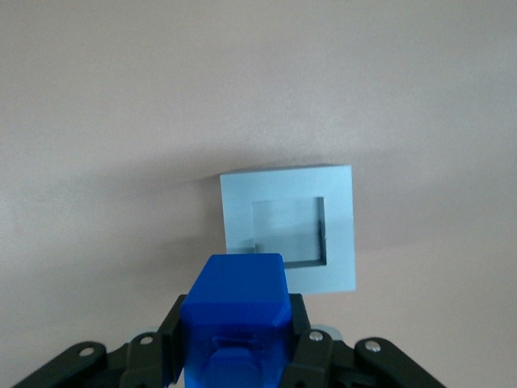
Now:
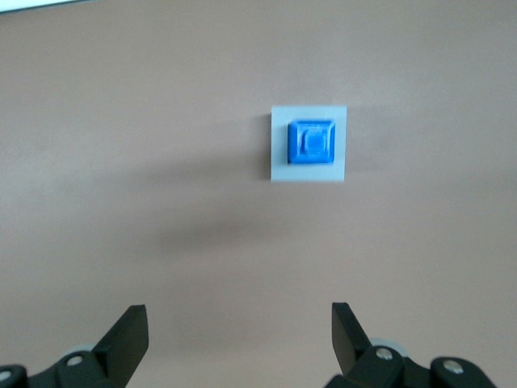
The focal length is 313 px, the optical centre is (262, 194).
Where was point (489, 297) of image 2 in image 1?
out of view
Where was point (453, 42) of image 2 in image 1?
[486, 47]
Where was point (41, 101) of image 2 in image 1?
out of view
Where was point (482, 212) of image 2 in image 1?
out of view
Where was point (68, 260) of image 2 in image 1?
out of view
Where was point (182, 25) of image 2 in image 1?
[65, 40]
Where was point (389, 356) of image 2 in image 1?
on the gripper
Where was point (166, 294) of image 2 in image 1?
out of view
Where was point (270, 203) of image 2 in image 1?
hidden
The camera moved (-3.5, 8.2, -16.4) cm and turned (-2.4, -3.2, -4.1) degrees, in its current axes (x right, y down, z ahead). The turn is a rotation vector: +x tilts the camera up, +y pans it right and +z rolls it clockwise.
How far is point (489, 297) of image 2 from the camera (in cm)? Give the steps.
In image 1: out of view, so can't triangulate
Depth: about 48.7 cm
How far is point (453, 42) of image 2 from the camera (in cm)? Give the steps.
In image 1: (486, 47)
Lens distortion: small
Corrected for the turn = (486, 47) rotated by (2.4, 3.2, 4.1) degrees = (530, 42)
Shift in x = 530 - 453 = 77 px
Pixels from centre = 530 - 262 = 268 px
Depth = (focal length * move right - pixels from centre * move ahead) / shift = (313 * (-3.5) - 268 * (-16.4)) / 77 = (-1095.5 - (-4395.2)) / 77 = 3299.7 / 77 = 42.9 cm
